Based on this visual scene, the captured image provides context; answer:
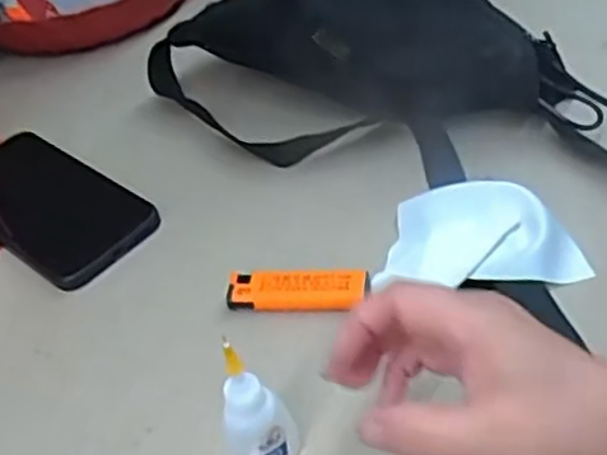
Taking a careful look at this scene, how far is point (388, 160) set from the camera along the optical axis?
21.97 inches

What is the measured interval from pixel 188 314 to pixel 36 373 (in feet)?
0.293

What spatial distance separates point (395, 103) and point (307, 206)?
0.312 feet

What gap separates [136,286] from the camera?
0.500m

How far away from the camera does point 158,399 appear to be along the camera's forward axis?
435 millimetres

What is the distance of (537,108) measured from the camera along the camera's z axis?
542mm

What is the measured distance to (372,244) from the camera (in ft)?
1.791

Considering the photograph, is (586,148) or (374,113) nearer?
(586,148)

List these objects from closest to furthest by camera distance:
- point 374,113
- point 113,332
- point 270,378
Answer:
1. point 270,378
2. point 113,332
3. point 374,113

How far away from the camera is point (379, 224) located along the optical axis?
545mm

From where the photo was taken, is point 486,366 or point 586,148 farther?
point 586,148

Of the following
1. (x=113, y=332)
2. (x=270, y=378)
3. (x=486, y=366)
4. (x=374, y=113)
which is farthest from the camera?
(x=374, y=113)

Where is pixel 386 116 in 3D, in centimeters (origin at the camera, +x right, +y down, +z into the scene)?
(5.9, -7.9, 57.2)

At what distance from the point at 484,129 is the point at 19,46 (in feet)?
1.349

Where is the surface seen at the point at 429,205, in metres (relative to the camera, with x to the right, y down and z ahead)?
(0.076, -0.013, 0.485)

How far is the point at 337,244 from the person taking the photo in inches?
21.78

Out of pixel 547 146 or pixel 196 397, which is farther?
pixel 547 146

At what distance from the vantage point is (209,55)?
0.630 meters

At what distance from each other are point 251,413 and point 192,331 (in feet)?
0.388

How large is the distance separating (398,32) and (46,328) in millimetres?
291

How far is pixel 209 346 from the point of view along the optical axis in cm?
45.3

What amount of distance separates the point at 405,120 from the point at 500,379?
300mm

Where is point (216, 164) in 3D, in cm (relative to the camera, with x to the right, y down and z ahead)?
(-6.3, -4.6, 59.6)
